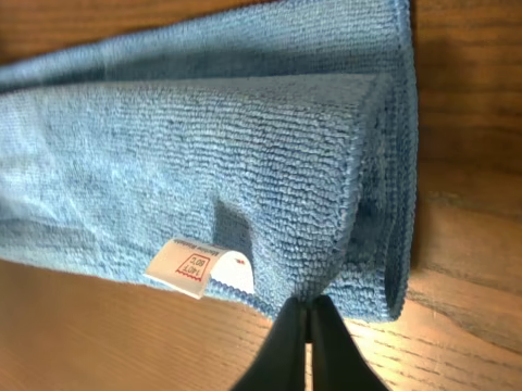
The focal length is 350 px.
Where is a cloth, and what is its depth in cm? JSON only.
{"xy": [213, 129], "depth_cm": 11.8}
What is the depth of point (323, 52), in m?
0.124
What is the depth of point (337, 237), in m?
0.093
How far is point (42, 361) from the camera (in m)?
0.276
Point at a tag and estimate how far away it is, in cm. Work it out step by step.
Location: (189, 261)
Edge pixels: (195, 298), (208, 245)
Apparent size = √((208 − 195)² + (298 − 245)²) = 55 px
Physical size ≈ 2.2 cm
Depth = focal length × physical size ÷ apparent size = 350 × 2.2 ÷ 55 = 14.0 cm
